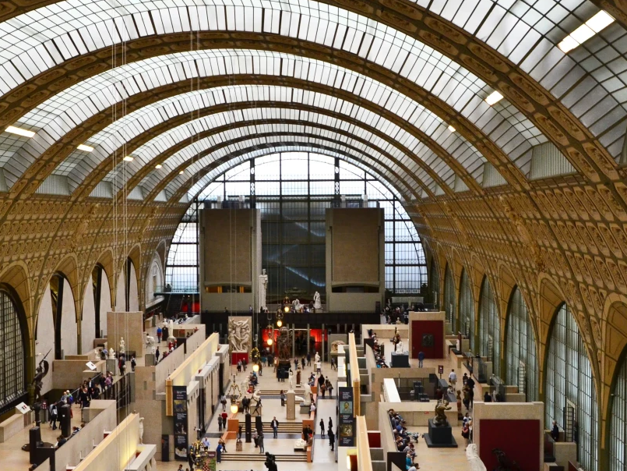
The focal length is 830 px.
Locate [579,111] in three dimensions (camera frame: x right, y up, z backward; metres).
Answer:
(6.01, 2.79, -18.96)

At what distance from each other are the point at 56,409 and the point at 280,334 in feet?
110

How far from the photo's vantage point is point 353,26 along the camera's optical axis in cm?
2690

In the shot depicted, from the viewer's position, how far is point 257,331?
6939 cm

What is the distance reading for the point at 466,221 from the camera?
4412 cm

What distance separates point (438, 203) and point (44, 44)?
28202mm

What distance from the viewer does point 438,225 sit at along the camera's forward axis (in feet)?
194

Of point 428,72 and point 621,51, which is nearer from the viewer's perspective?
point 621,51

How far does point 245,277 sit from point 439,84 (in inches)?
1776

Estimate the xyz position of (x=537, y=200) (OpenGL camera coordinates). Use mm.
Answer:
(7316, 1162, -27392)

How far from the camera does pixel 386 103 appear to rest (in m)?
36.0

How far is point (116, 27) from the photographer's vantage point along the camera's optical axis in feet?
90.6

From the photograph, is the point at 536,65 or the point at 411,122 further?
the point at 411,122

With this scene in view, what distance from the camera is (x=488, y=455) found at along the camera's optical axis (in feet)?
81.3

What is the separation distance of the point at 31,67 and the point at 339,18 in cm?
1061

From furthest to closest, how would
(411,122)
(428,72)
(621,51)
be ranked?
(411,122) → (428,72) → (621,51)

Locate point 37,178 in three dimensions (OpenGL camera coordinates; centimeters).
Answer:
(-1256, 257, -3717)

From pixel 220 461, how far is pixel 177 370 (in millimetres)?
5025

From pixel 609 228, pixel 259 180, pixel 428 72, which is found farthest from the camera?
pixel 259 180

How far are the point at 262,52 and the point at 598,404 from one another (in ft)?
61.7

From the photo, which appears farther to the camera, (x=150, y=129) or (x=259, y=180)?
(x=259, y=180)

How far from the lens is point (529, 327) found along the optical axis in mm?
39357

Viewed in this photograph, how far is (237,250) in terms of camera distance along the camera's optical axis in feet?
233
